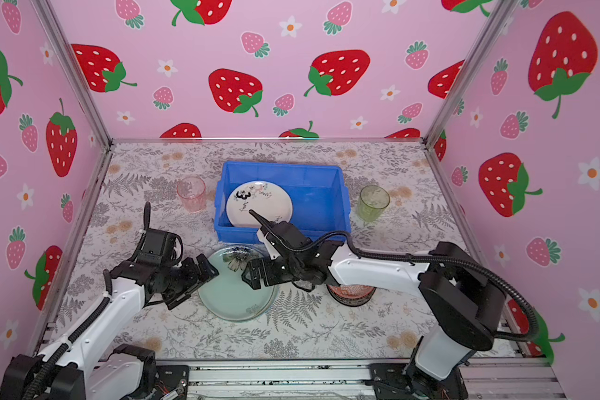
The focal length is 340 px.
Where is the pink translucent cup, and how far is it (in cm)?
(192, 193), 108.9 cm
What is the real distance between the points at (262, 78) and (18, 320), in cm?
92.0
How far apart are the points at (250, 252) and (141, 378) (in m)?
0.398
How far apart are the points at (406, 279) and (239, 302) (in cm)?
45.8
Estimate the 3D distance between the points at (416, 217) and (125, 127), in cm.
102.2
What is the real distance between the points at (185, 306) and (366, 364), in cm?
45.6
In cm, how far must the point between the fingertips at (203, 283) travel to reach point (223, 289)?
5.3
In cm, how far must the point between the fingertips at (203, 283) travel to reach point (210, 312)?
7.2
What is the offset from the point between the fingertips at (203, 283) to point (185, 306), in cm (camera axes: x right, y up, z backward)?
-4.9, -6.6, -1.6
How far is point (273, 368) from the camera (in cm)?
79.0
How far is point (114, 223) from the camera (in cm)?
103.0
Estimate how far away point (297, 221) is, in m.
1.002
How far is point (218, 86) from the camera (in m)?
1.108
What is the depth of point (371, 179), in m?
1.132
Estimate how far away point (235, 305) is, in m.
0.846
